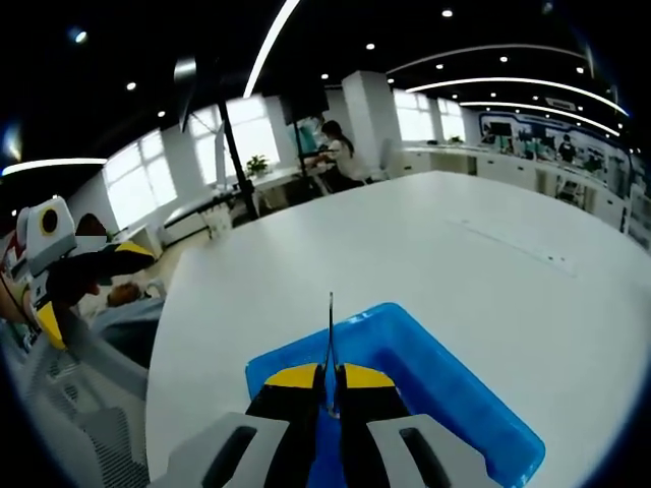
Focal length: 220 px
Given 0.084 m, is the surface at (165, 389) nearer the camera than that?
Nope.
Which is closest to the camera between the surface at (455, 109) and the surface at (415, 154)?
The surface at (415, 154).
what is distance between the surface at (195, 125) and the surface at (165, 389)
4.51 m.
